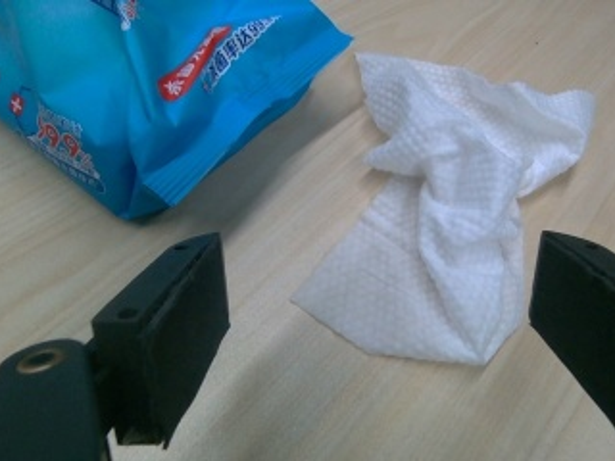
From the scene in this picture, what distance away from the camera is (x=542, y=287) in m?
0.091

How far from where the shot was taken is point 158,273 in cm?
8.0

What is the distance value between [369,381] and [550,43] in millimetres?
246

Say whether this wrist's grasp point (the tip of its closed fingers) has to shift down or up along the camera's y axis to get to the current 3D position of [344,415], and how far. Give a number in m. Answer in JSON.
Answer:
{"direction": "down", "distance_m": 0.052}

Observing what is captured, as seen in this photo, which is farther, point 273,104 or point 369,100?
point 369,100

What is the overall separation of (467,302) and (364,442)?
5.7 cm

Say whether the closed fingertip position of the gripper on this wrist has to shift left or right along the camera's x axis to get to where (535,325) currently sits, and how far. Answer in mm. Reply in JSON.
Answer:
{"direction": "right", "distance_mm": 35}

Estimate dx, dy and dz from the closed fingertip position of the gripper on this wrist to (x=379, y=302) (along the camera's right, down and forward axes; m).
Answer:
(0.009, 0.019, 0.041)

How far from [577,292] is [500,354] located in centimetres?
7.8

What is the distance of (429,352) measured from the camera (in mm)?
140

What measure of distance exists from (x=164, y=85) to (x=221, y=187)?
0.049 metres

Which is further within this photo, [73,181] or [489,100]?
[489,100]

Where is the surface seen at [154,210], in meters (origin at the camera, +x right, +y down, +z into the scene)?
(-0.056, -0.007, 0.159)

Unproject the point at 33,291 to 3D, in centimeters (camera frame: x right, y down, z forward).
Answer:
(-9.3, 2.1, 14.8)

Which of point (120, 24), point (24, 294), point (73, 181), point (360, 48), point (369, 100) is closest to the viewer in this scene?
point (120, 24)

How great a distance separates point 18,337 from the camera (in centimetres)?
14.0

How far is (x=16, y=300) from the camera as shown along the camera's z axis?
14.6 cm

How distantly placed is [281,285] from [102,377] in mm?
93

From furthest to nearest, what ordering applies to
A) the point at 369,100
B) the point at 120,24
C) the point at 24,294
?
1. the point at 369,100
2. the point at 24,294
3. the point at 120,24

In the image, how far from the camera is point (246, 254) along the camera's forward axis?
0.161 meters

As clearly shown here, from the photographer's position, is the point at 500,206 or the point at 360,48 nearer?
the point at 500,206

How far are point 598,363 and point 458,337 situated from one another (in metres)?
0.069

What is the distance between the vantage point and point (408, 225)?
173mm

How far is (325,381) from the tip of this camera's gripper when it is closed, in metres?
0.051

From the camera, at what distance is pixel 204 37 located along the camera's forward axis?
15.4 centimetres

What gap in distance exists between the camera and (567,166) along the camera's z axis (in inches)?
7.14

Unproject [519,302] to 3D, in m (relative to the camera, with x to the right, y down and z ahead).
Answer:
(0.083, 0.028, 0.157)
